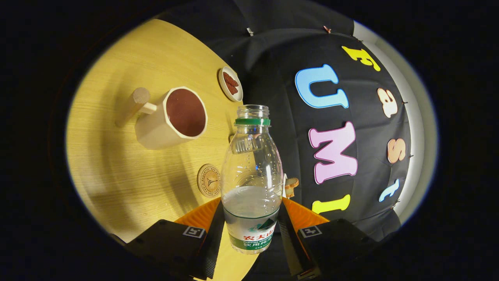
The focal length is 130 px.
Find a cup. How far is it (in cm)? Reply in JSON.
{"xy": [161, 135], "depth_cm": 14.0}
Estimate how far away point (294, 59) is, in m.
0.60
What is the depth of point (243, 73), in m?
0.73
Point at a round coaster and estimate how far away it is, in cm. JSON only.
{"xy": [208, 175], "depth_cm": 29.7}
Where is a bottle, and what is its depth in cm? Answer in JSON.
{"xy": [252, 182], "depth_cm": 9.9}
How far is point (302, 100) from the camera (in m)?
0.62
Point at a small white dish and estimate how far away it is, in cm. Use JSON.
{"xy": [238, 98], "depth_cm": 60.6}
